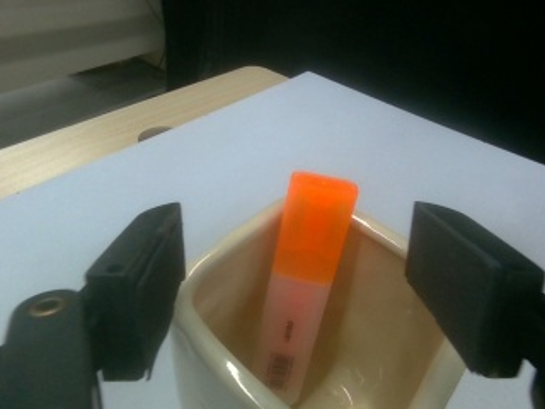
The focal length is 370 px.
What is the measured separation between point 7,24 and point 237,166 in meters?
1.25

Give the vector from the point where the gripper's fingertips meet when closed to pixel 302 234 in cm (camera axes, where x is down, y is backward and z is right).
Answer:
(0.3, -2.1, 0.5)

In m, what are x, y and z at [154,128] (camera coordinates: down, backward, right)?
(-0.085, -0.411, -0.133)

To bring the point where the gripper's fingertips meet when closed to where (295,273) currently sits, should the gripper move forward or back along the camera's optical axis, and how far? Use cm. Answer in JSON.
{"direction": "forward", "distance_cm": 2.8}

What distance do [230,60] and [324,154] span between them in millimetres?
983

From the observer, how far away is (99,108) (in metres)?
1.67

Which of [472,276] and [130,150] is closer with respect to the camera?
[472,276]

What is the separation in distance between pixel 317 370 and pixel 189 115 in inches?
13.35

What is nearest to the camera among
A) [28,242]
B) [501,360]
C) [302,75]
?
[501,360]

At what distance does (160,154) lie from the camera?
13.40 inches

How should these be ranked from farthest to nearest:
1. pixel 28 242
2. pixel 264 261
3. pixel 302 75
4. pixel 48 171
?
pixel 302 75 > pixel 48 171 > pixel 28 242 > pixel 264 261

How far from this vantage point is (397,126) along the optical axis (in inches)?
17.22

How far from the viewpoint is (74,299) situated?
66 millimetres

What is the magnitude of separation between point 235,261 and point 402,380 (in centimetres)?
9.4

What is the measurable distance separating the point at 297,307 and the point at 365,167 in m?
0.24

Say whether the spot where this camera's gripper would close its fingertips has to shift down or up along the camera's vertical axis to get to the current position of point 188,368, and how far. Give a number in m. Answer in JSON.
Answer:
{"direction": "down", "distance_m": 0.043}

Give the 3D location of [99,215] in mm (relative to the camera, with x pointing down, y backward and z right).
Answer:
(8, -273, -130)

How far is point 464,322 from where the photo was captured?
7.8cm

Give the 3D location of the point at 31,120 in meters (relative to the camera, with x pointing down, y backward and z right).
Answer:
(-0.358, -1.526, -1.023)

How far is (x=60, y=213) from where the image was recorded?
27.0cm

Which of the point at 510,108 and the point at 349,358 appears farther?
the point at 510,108

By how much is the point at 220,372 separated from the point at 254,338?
0.07 m

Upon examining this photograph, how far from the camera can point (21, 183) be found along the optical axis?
320 millimetres

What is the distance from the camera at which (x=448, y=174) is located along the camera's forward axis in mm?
374

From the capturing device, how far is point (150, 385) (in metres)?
0.19

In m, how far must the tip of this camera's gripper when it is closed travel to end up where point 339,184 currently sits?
0.03
